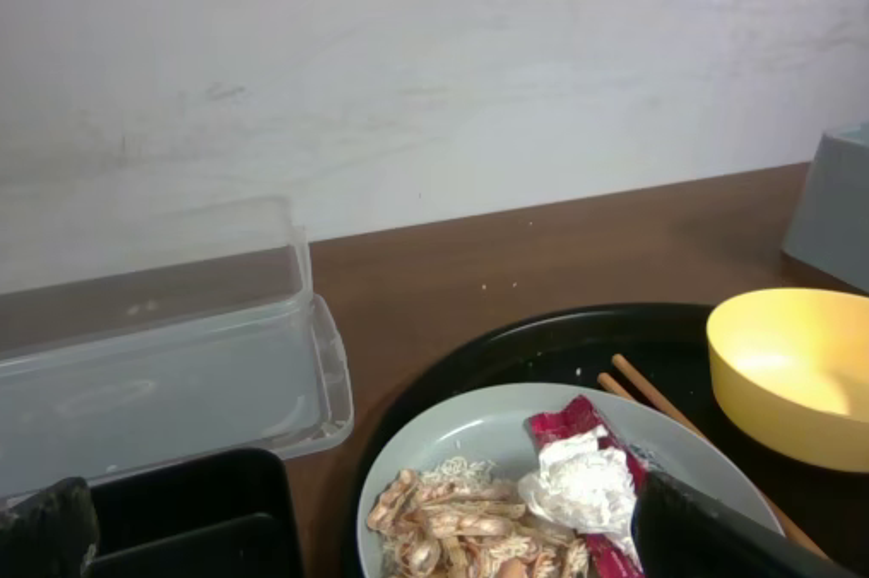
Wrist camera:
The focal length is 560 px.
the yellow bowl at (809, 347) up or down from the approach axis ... down
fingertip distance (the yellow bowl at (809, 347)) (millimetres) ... 370
